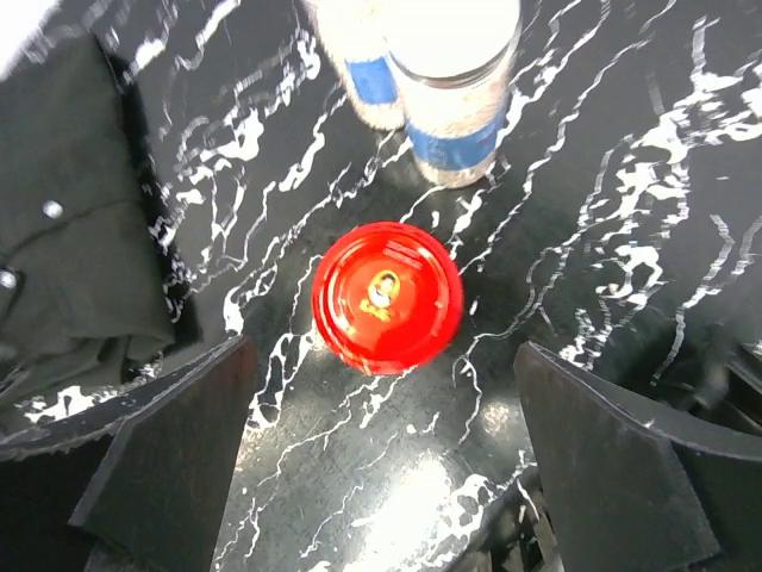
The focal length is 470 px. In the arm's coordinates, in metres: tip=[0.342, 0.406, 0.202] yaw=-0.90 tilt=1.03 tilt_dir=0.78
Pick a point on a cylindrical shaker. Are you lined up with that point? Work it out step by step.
Cylindrical shaker: pixel (450, 48)
Going straight down, the gripper lands at: (402, 354)
Error right in the image ≈ 0.024 m
Error up in the image ≈ 0.124 m
Image right, in the arm's axes = (cos(yaw), sin(yaw)) = (cos(-0.90), sin(-0.90)) = (0.622, -0.783)
Image up, in the arm's axes = (-sin(yaw), cos(yaw)) = (0.783, 0.622)
Move = error right × image right + error up × image up = 0.024 × (0.622, -0.783) + 0.124 × (0.783, 0.622) = (0.112, 0.058) m
New position = tip + move = (0.342, 0.406) + (0.112, 0.058) = (0.454, 0.464) m
Length of the move = √(0.112² + 0.058²) = 0.126 m
Lined up (within 0.02 m)? 0.126 ≥ 0.02, so no
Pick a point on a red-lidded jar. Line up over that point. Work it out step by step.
Red-lidded jar: pixel (387, 288)
Going straight down, the gripper lands at: (402, 354)
Error right in the image ≈ -0.005 m
Error up in the image ≈ 0.027 m
Image right, in the arm's axes = (cos(yaw), sin(yaw)) = (cos(-0.90), sin(-0.90)) = (0.622, -0.783)
Image up, in the arm's axes = (-sin(yaw), cos(yaw)) = (0.783, 0.622)
Move = error right × image right + error up × image up = -0.005 × (0.622, -0.783) + 0.027 × (0.783, 0.622) = (0.018, 0.021) m
New position = tip + move = (0.342, 0.406) + (0.018, 0.021) = (0.360, 0.427) m
Length of the move = √(0.018² + 0.021²) = 0.028 m
Lined up before the move (within 0.02 m)? 0.028 ≥ 0.02, so no
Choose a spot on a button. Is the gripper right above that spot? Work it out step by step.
Button: pixel (51, 209)
Going straight down, the gripper lands at: (402, 354)
Error right in the image ≈ -0.283 m
Error up in the image ≈ 0.113 m
Image right, in the arm's axes = (cos(yaw), sin(yaw)) = (cos(-0.90), sin(-0.90)) = (0.622, -0.783)
Image up, in the arm's axes = (-sin(yaw), cos(yaw)) = (0.783, 0.622)
Move = error right × image right + error up × image up = -0.283 × (0.622, -0.783) + 0.113 × (0.783, 0.622) = (-0.088, 0.292) m
New position = tip + move = (0.342, 0.406) + (-0.088, 0.292) = (0.254, 0.698) m
Length of the move = √((-0.088)² + 0.292²) = 0.305 m
Lined up (within 0.02 m)? 0.305 ≥ 0.02, so no
